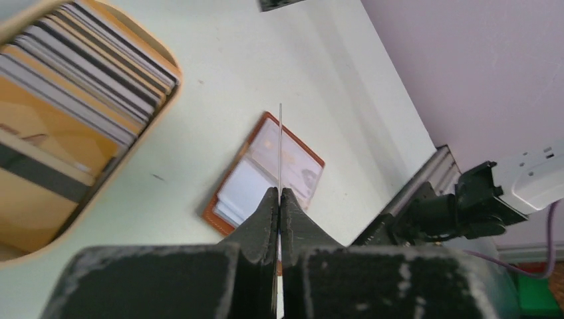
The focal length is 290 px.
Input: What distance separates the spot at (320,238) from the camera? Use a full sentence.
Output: The image puts the spot at (320,238) at a depth of 82 millimeters.
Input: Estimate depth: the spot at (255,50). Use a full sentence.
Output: The camera sees the spot at (255,50) at a depth of 374 millimeters.
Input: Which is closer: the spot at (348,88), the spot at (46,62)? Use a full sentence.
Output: When the spot at (348,88) and the spot at (46,62) are compared by distance to the camera, the closer is the spot at (46,62).
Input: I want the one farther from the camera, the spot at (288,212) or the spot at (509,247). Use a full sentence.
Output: Of the spot at (288,212) and the spot at (509,247), the more remote from the camera is the spot at (509,247).
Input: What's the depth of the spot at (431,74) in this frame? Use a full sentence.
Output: From the lens, the spot at (431,74) is about 679 millimeters away.
